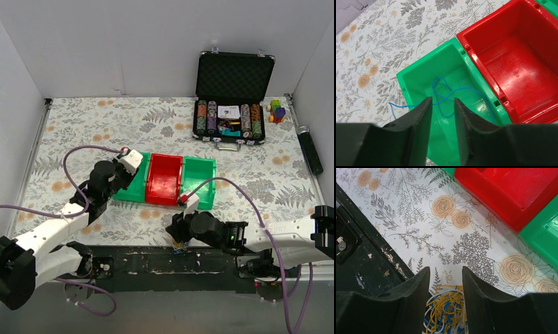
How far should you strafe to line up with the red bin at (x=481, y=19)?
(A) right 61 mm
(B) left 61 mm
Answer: A
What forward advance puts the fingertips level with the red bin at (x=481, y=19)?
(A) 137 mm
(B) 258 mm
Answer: A
